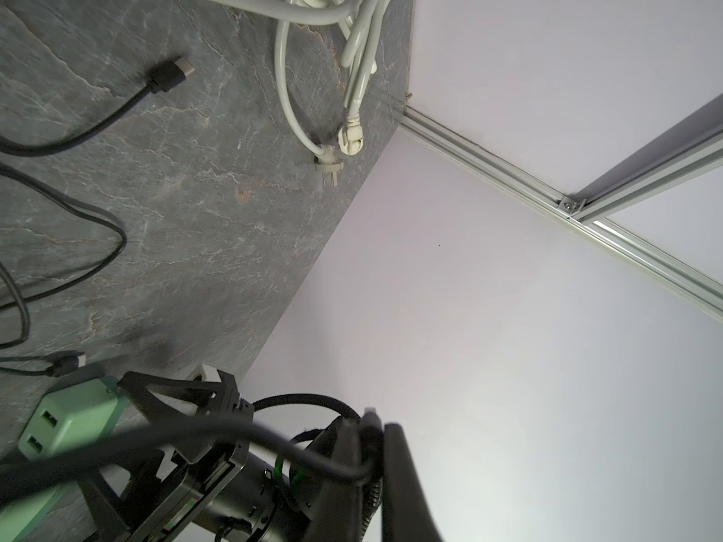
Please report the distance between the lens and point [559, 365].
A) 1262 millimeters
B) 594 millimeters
B
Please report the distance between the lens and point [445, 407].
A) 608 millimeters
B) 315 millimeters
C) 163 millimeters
A
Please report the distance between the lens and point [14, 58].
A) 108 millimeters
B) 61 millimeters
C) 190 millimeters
A
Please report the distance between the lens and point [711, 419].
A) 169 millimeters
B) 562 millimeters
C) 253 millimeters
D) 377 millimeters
B
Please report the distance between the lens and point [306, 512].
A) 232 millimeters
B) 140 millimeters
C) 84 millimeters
A
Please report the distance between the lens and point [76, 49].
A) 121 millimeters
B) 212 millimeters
A
